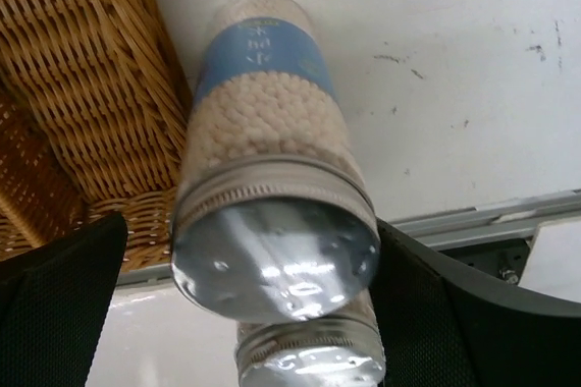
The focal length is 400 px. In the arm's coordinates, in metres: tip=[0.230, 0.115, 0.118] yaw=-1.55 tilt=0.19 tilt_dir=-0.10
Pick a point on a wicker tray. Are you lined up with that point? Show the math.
Wicker tray: pixel (61, 93)
Where the gripper would land: (243, 222)
Offset right in the image ≈ -0.104 m
Offset up in the image ≈ 0.000 m
Image right, in the arm's axes = (cos(yaw), sin(yaw)) = (cos(-1.55), sin(-1.55)) = (0.021, -1.000)
Image up, in the arm's axes = (-sin(yaw), cos(yaw)) = (1.000, 0.021)
Move = offset right × image right + offset up × image up = -0.104 × (0.021, -1.000) + 0.000 × (1.000, 0.021) = (-0.002, 0.104) m
New position = tip + move = (0.230, 0.115) + (-0.002, 0.104) = (0.228, 0.219) m
Distance to move = √((-0.002)² + 0.104²) = 0.104 m
Lined up (within 0.02 m)? 0.104 ≥ 0.02, so no
